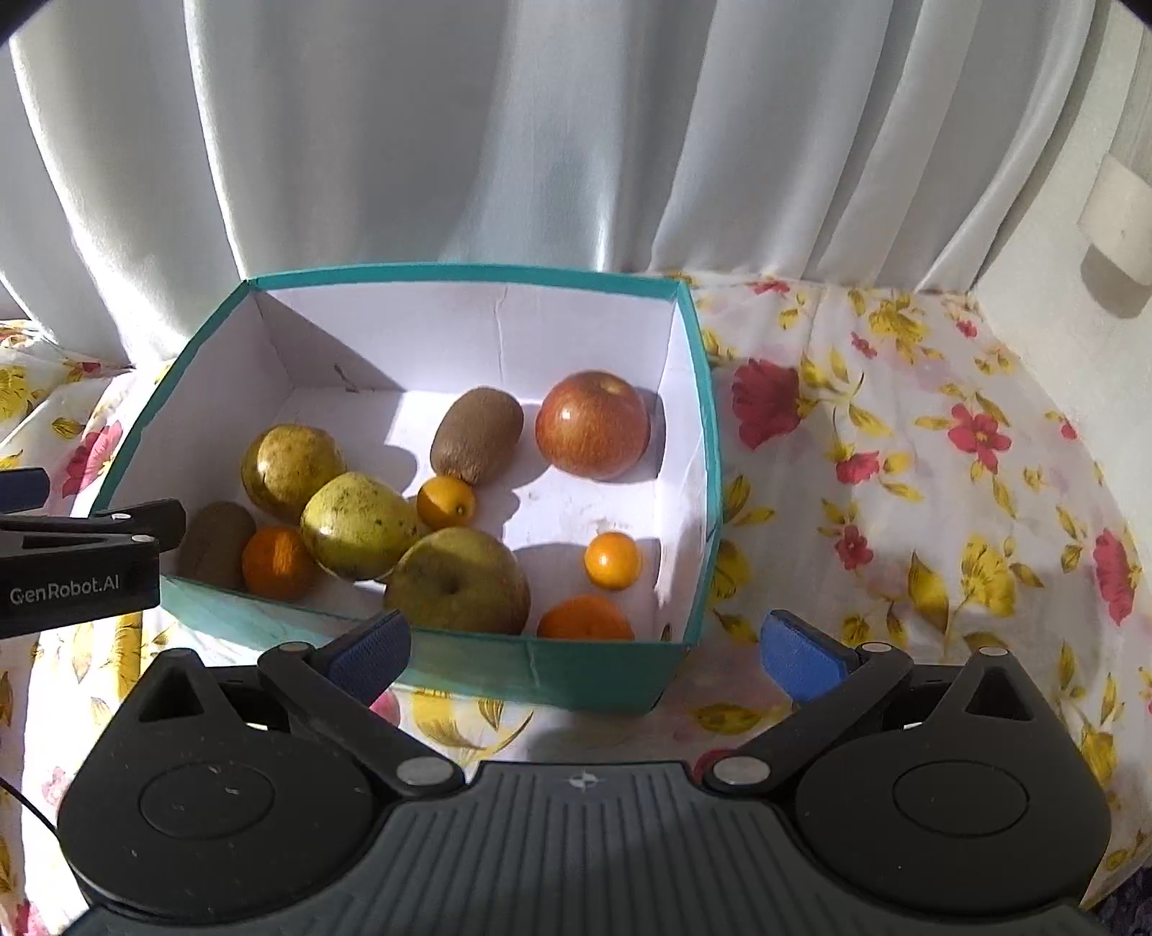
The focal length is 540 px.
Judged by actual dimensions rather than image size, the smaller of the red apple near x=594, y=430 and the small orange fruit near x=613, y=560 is the small orange fruit.
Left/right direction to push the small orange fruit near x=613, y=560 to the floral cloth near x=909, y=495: right.
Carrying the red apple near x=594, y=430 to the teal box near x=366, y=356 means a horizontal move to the left in the frame.
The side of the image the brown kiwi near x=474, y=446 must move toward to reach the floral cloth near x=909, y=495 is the right.
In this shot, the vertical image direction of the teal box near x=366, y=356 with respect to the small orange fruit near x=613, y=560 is up.
